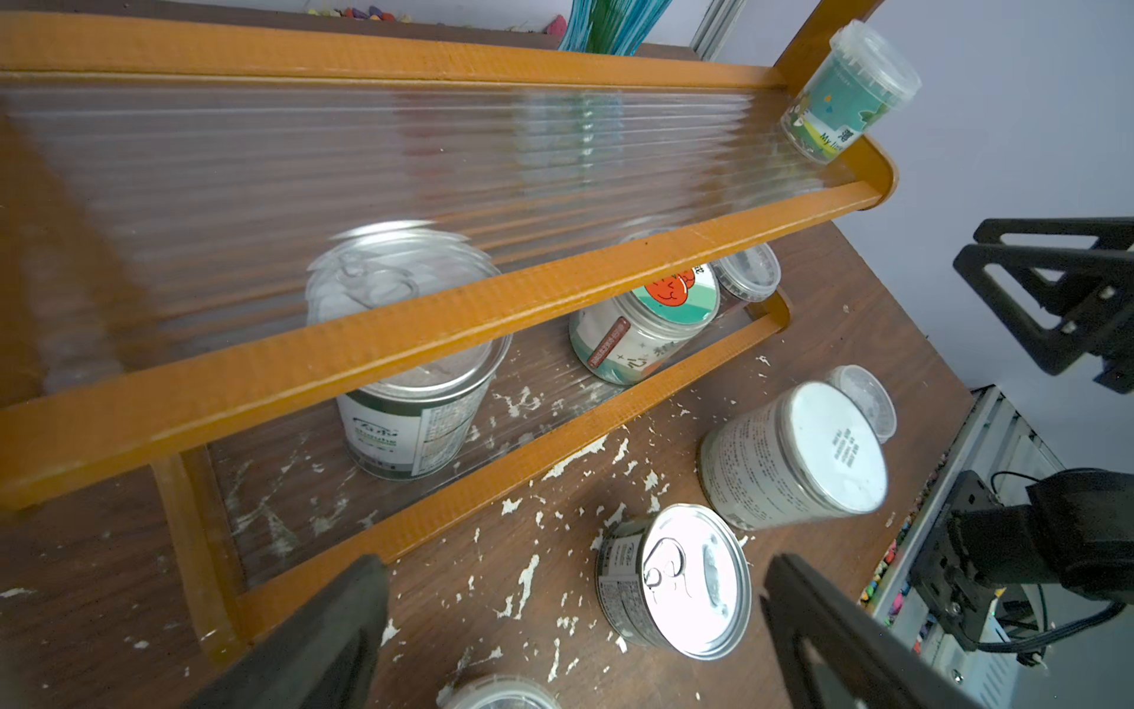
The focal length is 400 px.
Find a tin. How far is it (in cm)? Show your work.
Location: (675, 582)
Edge pixels: (604, 613), (746, 563)
Span in the image = √((746 - 604)² + (613 - 563)²) = 151 px
Physical span ≈ 9.2 cm
Depth = focal length · physical span / span in the image = 400 · 9.2 / 151 = 24.4 cm
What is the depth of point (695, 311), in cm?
26.0
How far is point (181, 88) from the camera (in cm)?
13.8
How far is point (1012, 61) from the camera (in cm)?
46.9
